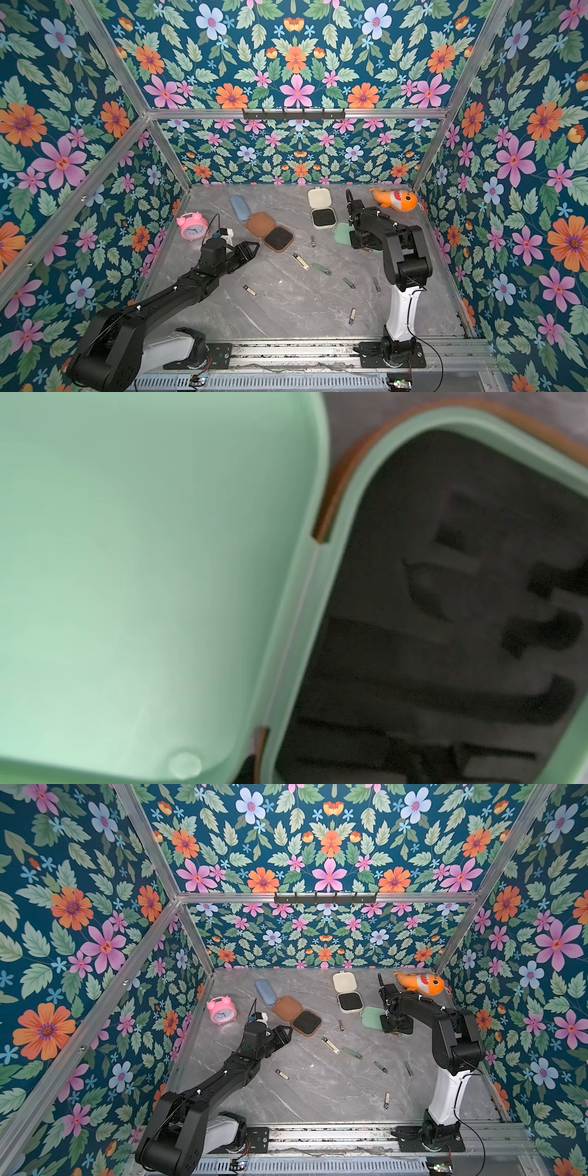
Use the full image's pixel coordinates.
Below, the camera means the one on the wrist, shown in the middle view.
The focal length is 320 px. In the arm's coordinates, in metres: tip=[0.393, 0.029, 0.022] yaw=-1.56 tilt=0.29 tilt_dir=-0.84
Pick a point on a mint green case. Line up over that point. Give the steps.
Mint green case: pixel (57, 538)
Where the gripper would land: (319, 777)
Offset right in the picture ~ -0.059 m
Offset up in the picture ~ 0.067 m
Picture right, in the arm's axes = (cos(yaw), sin(yaw)) = (cos(-1.56), sin(-1.56)) = (0.011, -1.000)
Picture up, in the arm's axes = (-sin(yaw), cos(yaw)) = (1.000, 0.011)
Move = offset right * picture right + offset up * picture up = -0.059 * (0.011, -1.000) + 0.067 * (1.000, 0.011) = (0.066, 0.060) m
Target = tip + move = (0.393, 0.029) + (0.066, 0.060) = (0.459, 0.089) m
Distance to move = sqrt(0.066**2 + 0.060**2) = 0.089 m
Already lined up (within 0.02 m)? 0.089 >= 0.02, so no
